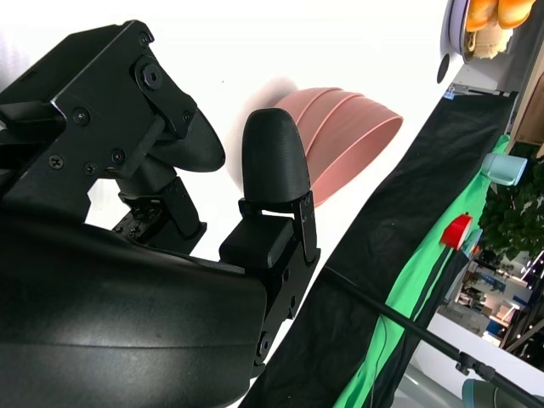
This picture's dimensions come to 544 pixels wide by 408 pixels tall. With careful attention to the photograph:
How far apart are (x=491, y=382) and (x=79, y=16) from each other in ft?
2.797

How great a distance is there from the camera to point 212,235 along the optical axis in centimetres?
34.5

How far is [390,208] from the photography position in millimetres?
889

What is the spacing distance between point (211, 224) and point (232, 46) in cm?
16.6

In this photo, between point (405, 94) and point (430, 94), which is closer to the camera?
point (405, 94)

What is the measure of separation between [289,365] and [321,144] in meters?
0.709

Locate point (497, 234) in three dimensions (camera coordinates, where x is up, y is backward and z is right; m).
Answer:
(-0.245, -2.917, 1.963)

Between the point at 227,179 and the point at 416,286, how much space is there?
2.424 ft

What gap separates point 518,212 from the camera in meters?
2.846

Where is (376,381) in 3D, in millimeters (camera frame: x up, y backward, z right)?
(-516, -981, 303)

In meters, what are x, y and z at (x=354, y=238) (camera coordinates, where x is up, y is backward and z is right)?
(-0.087, -0.911, 0.216)

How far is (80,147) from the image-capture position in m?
0.073

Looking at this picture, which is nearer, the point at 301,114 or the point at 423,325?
the point at 301,114

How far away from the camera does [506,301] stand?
16.188ft

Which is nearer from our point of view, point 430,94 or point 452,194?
point 430,94

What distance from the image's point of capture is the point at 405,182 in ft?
2.936

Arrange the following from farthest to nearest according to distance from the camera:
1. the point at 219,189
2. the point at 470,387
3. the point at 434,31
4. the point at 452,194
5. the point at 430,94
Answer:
1. the point at 470,387
2. the point at 452,194
3. the point at 430,94
4. the point at 434,31
5. the point at 219,189

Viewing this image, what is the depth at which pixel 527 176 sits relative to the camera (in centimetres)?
285.5

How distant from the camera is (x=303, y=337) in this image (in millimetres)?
853

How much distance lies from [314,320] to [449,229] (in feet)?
1.357

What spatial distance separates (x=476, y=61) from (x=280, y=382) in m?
1.655

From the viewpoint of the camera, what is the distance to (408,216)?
0.864 m

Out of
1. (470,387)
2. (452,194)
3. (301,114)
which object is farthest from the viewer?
(470,387)
